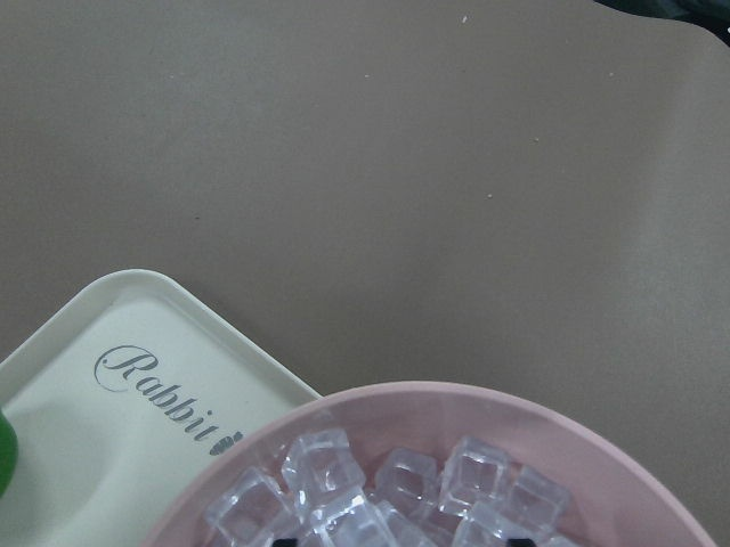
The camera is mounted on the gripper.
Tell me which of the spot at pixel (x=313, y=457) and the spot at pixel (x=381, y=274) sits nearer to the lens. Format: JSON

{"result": "spot at pixel (x=313, y=457)"}

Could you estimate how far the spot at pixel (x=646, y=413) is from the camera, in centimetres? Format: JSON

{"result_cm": 27.8}

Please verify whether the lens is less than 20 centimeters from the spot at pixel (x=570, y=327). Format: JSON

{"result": false}

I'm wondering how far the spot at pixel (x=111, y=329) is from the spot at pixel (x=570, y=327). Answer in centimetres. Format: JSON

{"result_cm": 25.1}

